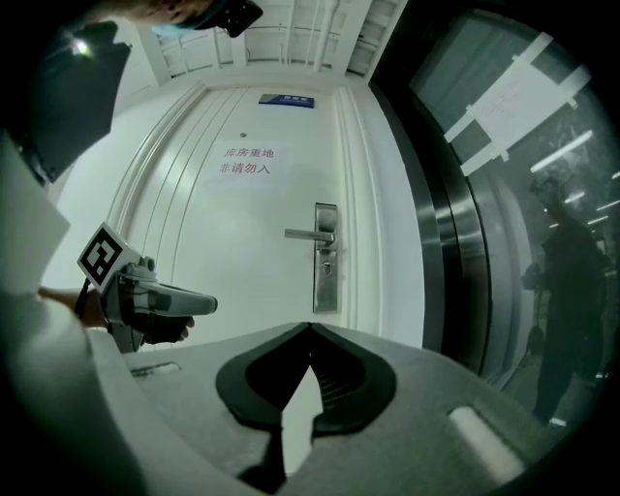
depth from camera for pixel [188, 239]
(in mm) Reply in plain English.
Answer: It's about 369 mm away.
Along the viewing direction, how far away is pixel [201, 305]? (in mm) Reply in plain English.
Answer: Approximately 149 mm.
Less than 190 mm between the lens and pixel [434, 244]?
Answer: No.
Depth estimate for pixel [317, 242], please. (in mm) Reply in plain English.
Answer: Close to 420 mm.
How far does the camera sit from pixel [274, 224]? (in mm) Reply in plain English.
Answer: Around 421 mm.
